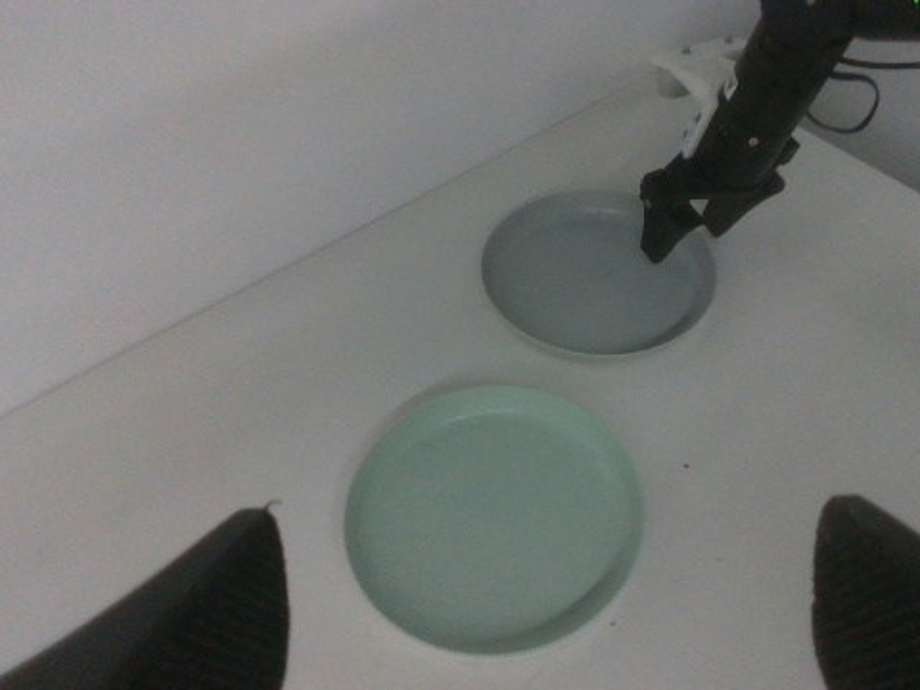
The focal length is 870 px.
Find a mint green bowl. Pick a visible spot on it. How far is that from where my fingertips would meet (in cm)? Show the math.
Where the fingertips would meet: pixel (549, 571), depth: about 11.9 cm
Mint green bowl: pixel (493, 528), depth: about 56.4 cm
Ahead = object depth - fingertip depth = 56.4 - 11.9 = 44.5 cm
Right of the fingertips: about -2.2 cm
Down from the fingertips: about 8.8 cm
Straight-line distance = sqrt(ahead^2 + right^2 + down^2) = sqrt(44.5^2 + (-2.2)^2 + 8.8^2) = 45.4 cm
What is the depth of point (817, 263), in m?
0.725
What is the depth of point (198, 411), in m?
0.637
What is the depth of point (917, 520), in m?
0.565
